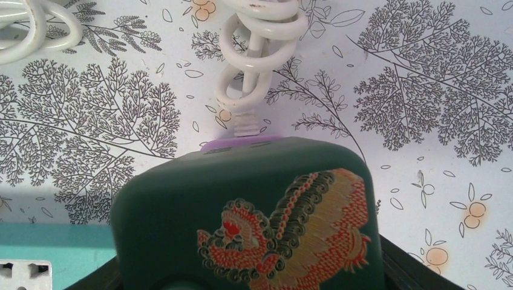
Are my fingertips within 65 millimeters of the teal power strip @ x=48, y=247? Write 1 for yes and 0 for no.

0

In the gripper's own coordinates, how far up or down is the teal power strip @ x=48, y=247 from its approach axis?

down: 33 millimeters

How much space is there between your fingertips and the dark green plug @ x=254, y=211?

41 millimeters

